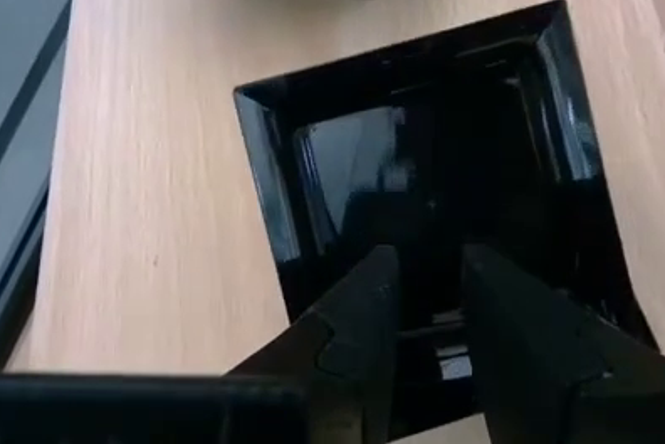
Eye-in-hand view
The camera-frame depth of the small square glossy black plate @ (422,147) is 132 millimeters.
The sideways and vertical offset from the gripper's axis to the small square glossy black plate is 3 millimeters to the right and 17 millimeters up.
